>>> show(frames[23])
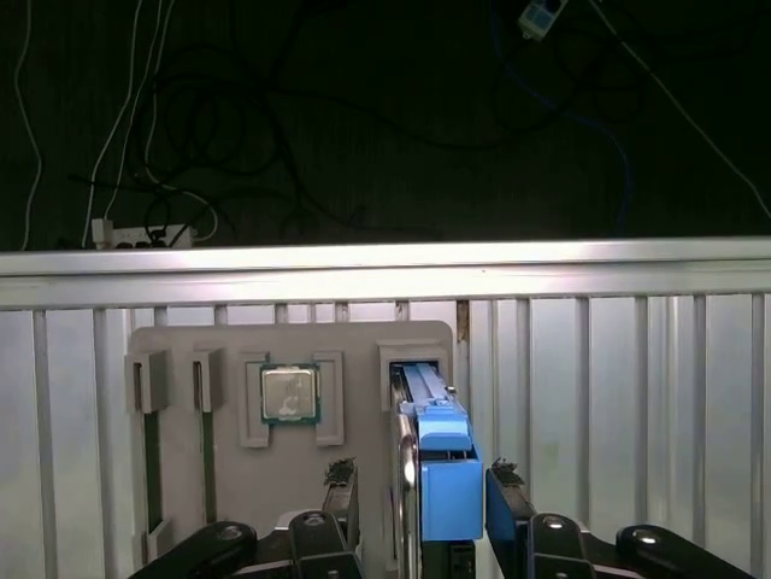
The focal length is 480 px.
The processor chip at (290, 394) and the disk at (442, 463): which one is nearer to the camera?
disk
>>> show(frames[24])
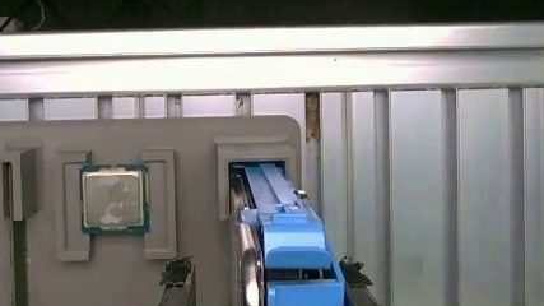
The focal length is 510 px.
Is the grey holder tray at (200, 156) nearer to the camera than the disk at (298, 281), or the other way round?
disk
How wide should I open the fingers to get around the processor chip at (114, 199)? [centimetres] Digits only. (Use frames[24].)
3.6
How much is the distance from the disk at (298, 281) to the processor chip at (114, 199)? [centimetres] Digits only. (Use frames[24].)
16.1
